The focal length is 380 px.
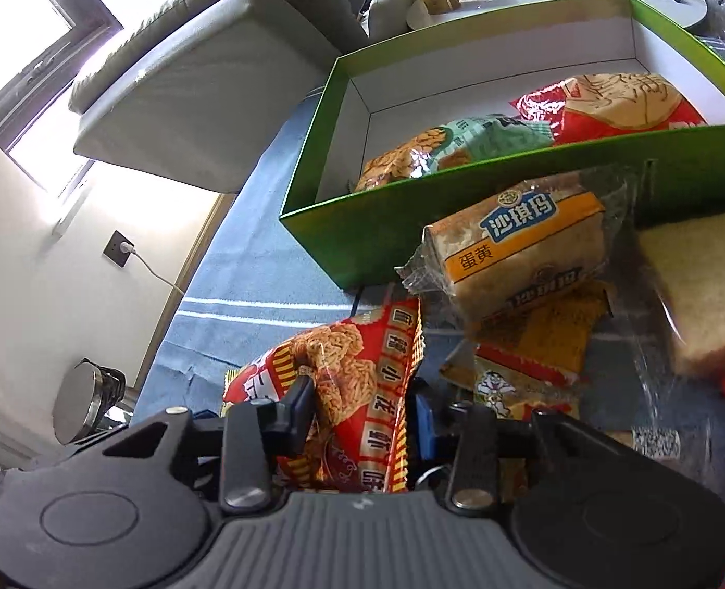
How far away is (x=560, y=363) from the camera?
145 millimetres

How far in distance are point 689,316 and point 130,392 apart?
101.8 cm

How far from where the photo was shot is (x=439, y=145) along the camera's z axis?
0.20 meters

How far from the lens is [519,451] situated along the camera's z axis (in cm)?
8.0

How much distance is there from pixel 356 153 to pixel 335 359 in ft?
0.67

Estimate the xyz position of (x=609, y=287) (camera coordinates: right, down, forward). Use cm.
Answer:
(11.3, -0.3, 15.3)

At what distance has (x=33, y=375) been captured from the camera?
0.71 meters

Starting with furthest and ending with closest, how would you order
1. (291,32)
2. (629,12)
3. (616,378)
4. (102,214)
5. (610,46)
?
(102,214), (291,32), (610,46), (629,12), (616,378)

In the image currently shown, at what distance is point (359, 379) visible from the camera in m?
0.13

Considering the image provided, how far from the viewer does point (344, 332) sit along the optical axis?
0.476 ft

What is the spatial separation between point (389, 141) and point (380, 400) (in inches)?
9.60

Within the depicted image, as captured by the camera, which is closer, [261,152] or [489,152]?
[489,152]

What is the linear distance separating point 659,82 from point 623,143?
7.5 cm

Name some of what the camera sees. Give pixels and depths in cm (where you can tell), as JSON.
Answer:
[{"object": "wrapped bread slice", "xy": [709, 280]}, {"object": "grey seat", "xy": [210, 98], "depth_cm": 52.8}, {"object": "green-and-tan packet", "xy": [460, 150], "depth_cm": 18.3}, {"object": "green box", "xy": [334, 238], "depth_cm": 19.9}, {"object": "yellow-and-red lobster snack bag", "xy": [355, 390], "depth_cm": 12.7}, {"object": "small cartoon packet", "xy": [517, 384], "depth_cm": 14.7}]

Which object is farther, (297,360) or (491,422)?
(297,360)

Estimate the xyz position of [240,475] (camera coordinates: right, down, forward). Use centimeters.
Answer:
(-2.2, 3.3, 6.3)

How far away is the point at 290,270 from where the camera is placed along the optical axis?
10.80 inches

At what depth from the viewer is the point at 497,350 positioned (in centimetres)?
15.7
